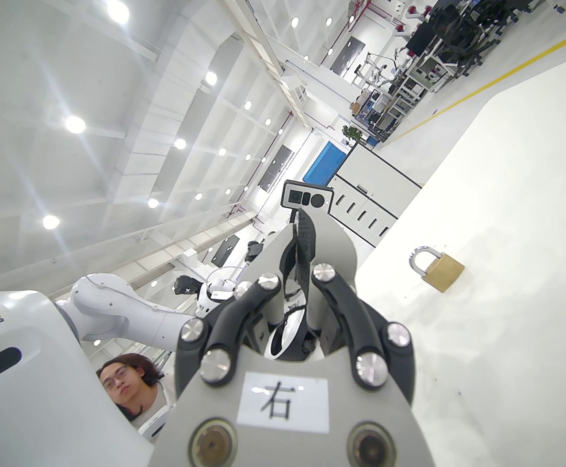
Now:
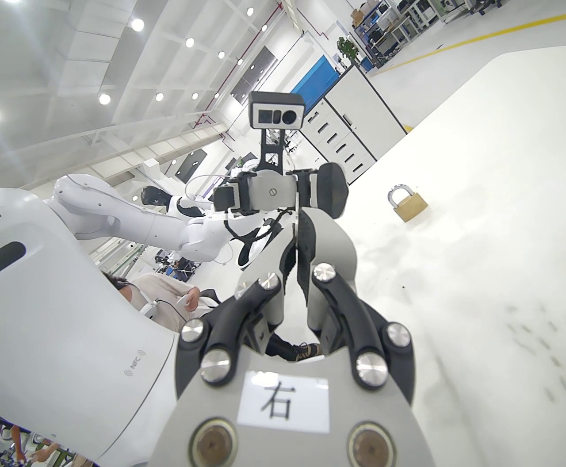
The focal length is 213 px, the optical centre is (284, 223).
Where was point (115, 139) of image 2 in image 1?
[160, 235]
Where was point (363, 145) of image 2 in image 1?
[384, 209]
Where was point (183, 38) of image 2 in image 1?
[216, 149]
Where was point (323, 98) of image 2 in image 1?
[335, 175]
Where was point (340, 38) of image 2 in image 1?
[344, 126]
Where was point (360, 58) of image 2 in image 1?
[365, 138]
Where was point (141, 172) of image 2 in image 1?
[181, 262]
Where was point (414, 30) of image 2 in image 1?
[408, 105]
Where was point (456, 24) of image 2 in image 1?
[445, 91]
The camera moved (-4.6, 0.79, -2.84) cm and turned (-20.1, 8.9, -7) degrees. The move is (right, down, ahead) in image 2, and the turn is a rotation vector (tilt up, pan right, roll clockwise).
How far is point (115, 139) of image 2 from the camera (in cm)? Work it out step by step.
Same point in image 1: (160, 235)
Lens distortion: too large to triangulate
Depth ≈ 399.9 cm
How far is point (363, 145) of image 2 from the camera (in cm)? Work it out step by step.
Same point in image 1: (384, 209)
Lens distortion: small
Without the rotation = (384, 209) rotated by (20.1, -8.9, 7) degrees = (357, 143)
Parallax in x = 357 − 363 = -6 px, too small to triangulate
Depth ≈ 200.4 cm
